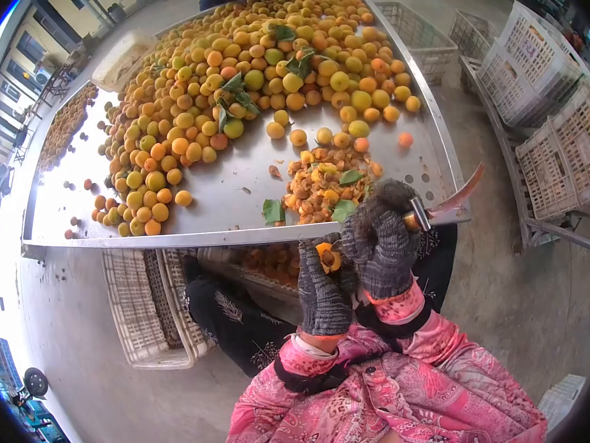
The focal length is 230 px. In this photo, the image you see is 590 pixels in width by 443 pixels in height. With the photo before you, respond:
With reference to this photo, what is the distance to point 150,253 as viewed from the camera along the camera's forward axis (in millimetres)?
867

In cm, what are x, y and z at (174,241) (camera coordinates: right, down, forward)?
(-24.3, 4.3, 40.9)

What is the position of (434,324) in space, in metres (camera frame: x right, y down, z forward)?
(0.189, 0.143, 0.243)

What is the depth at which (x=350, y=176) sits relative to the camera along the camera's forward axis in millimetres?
400

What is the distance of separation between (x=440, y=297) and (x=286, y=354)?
34.8 cm

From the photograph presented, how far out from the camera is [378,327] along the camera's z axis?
28.6 centimetres

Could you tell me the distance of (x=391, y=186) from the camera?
0.192 m

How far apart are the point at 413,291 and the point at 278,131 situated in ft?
1.291

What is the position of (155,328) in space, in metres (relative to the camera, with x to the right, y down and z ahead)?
(-0.596, 0.467, 0.759)

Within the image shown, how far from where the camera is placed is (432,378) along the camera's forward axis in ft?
0.629

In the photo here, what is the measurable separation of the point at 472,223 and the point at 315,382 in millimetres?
849

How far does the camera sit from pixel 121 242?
1.393 feet

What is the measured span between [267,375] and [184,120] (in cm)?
52.9

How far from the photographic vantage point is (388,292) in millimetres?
233

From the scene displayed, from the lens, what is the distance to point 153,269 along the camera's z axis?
86.3 cm

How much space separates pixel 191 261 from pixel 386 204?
53.5 cm

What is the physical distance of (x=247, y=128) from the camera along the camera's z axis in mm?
509

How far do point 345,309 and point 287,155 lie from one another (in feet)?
1.169
